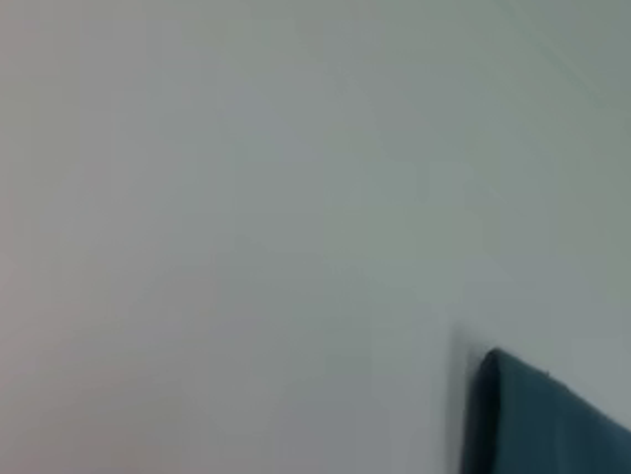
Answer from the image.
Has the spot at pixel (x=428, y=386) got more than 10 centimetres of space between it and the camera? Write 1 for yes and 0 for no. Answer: 1
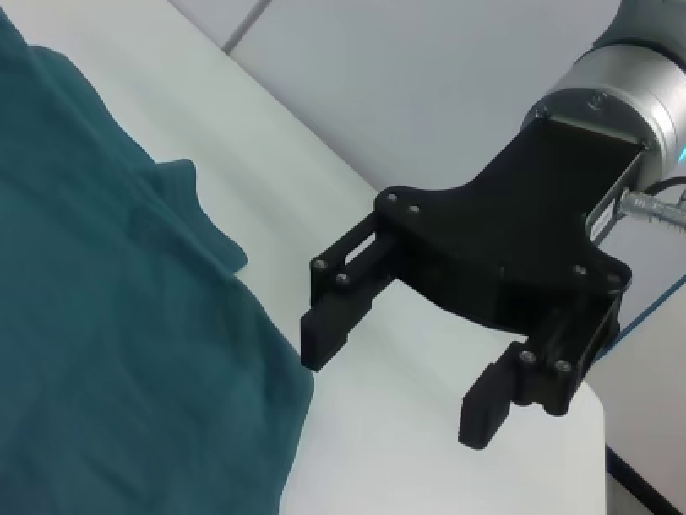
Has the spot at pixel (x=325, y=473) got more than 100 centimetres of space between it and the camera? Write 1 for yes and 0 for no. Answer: 0
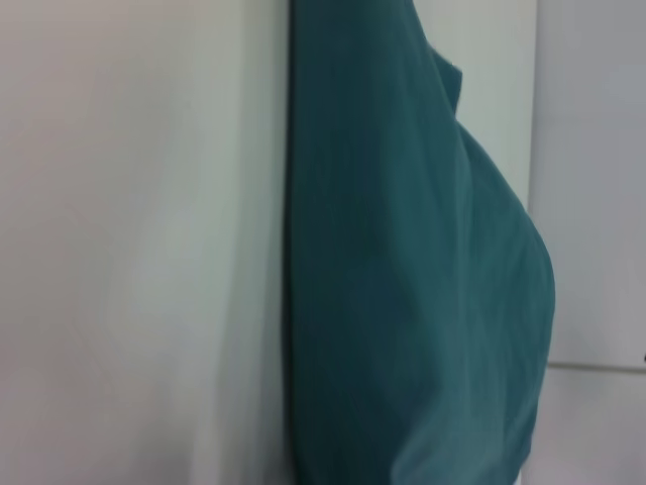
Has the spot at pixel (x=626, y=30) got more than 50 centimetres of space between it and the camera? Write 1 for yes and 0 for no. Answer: 1
